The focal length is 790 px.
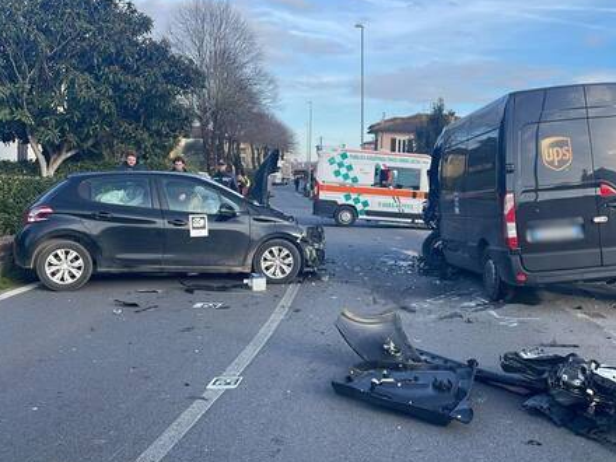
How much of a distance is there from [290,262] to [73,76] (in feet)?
48.8

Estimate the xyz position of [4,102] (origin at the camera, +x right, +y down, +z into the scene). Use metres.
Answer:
(-8.52, -3.62, 22.82)

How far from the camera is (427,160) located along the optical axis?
27216 millimetres

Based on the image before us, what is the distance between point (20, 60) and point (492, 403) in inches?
840

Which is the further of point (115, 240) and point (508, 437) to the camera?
point (115, 240)

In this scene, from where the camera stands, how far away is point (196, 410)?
5.54 meters

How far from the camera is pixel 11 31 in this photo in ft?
74.2

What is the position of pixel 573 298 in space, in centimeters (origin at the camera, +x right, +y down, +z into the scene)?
(357, 92, 1041)

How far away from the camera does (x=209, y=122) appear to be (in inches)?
1806

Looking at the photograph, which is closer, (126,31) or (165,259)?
(165,259)

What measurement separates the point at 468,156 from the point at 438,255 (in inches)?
111

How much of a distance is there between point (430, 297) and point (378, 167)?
16.6m

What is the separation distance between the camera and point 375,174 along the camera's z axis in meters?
27.1

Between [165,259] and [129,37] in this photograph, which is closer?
[165,259]

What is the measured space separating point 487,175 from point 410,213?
17245mm

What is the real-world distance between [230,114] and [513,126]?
125ft

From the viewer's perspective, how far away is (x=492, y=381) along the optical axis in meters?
6.02

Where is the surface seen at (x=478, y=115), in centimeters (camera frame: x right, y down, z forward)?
(231, -157, 1053)

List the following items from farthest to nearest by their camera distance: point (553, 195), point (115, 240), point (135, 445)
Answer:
point (115, 240) > point (553, 195) > point (135, 445)

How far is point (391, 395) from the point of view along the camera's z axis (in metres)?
5.53

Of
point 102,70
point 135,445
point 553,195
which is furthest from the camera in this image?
point 102,70

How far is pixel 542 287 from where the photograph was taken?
1119cm

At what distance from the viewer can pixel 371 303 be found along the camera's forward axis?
10229mm
